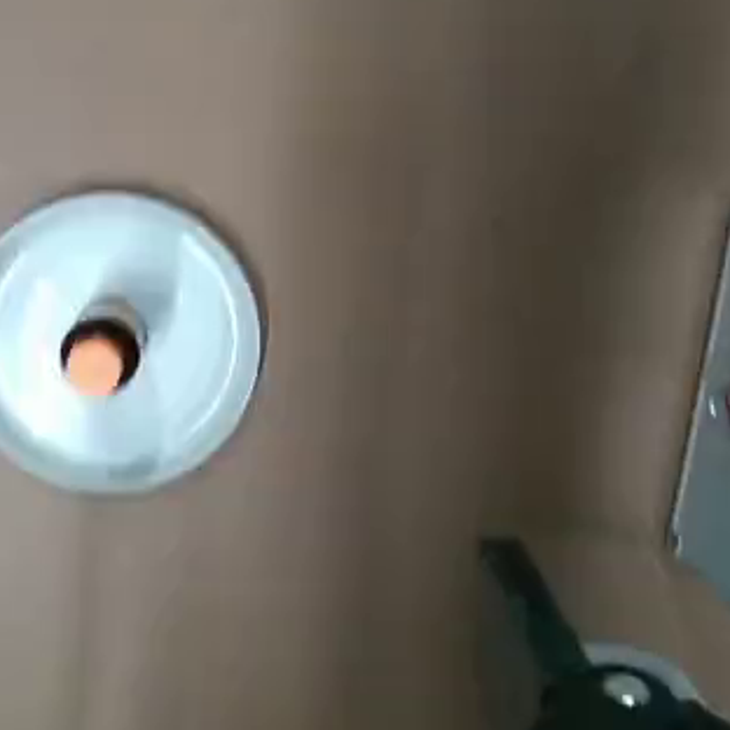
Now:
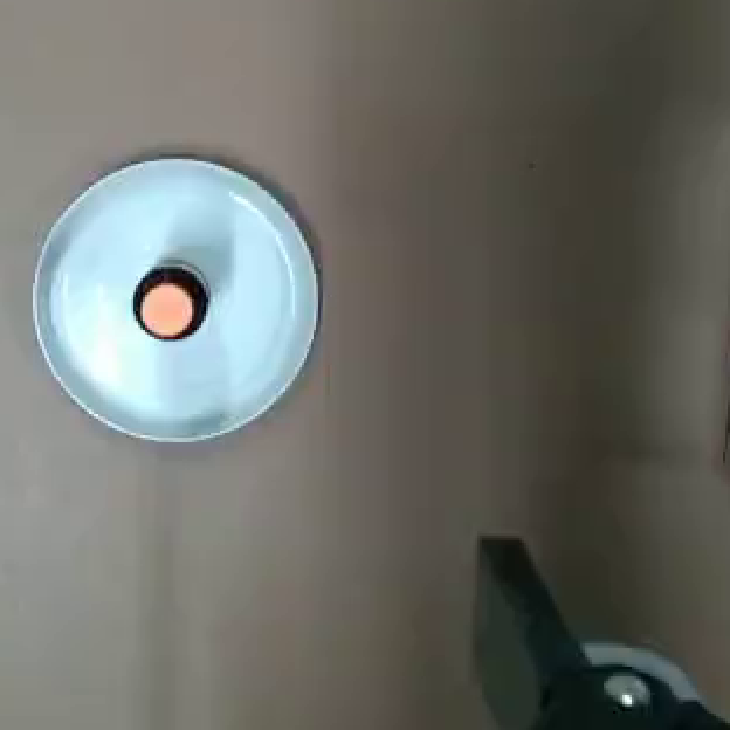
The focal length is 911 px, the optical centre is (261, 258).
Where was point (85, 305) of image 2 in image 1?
[13, 340]
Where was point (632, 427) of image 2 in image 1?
[575, 499]
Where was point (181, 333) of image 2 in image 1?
[108, 391]
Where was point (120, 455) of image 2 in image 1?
[42, 497]
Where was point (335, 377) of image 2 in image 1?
[273, 431]
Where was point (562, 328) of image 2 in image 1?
[513, 396]
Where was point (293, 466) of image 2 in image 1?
[223, 519]
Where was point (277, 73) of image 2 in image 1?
[236, 109]
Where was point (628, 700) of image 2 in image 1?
on the gripper
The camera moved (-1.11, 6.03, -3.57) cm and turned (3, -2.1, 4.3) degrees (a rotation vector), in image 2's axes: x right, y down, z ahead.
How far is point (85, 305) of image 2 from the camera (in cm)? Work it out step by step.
In image 1: (13, 340)
Lens distortion: small
Without the rotation = (13, 340) rotated by (-3, 2.1, -4.3) degrees = (56, 404)
Parallax in y = 404 - 305 = 99 px
Pixels from centre = 404 - 258 = 146 px
Depth = (focal length * move down - pixels from centre * move ahead) / parallax = (911 * 6.03 - 146 * (-3.57)) / 99 = (5493.33 - (-521.22)) / 99 = 6014.55 / 99 = 60.8 cm
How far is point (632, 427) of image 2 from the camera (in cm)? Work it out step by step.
In image 1: (575, 499)
Lens distortion: small
Without the rotation = (575, 499) rotated by (-3, 2.1, -4.3) degrees = (637, 528)
Parallax in y = 528 - 427 = 101 px
Pixels from centre = 528 - 258 = 270 px
Depth = (focal length * move down - pixels from centre * move ahead) / parallax = (911 * 6.03 - 270 * (-3.57)) / 101 = (5493.33 - (-963.9)) / 101 = 6457.23 / 101 = 63.9 cm
